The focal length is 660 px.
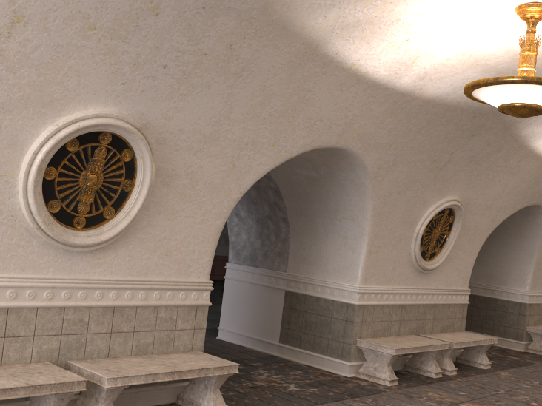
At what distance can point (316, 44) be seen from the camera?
5.92m

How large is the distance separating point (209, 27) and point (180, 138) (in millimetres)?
1124

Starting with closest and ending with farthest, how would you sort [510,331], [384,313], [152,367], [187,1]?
[187,1] < [152,367] < [384,313] < [510,331]

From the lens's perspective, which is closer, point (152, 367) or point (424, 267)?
point (152, 367)

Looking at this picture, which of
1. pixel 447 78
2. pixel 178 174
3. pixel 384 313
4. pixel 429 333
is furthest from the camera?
pixel 429 333

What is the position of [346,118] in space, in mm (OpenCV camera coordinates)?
(811, -909, 7107)

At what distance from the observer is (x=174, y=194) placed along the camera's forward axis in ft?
20.4

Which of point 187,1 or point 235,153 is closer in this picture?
point 187,1

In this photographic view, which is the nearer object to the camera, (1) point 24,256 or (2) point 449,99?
(1) point 24,256

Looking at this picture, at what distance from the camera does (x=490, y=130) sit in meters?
8.76

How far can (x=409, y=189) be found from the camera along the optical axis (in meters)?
8.89

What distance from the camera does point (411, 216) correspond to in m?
9.27

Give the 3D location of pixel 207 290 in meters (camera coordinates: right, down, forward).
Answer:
(-0.65, 0.90, 6.77)

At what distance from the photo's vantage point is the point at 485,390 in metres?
8.93

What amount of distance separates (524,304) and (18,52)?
11.4 meters

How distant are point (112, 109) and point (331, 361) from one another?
5.09 meters

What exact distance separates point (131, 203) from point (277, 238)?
424 centimetres

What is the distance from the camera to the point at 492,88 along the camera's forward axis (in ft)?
18.0

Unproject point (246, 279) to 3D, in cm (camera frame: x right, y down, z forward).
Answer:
(-39, 120, 1021)

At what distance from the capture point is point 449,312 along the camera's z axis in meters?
10.7

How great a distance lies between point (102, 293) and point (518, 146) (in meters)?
6.51

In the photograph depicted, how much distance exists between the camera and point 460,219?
10136 millimetres

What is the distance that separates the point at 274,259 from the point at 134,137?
15.4ft
